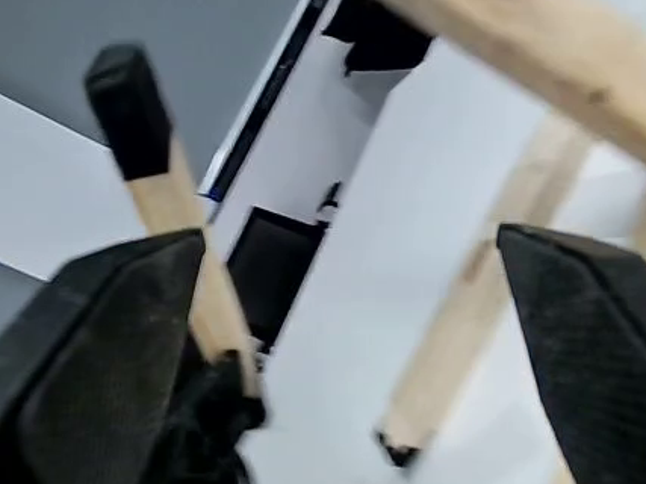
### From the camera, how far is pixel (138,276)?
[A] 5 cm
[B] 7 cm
B

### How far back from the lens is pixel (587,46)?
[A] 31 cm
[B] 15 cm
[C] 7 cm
B

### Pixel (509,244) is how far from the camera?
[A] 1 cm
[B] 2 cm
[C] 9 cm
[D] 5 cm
C

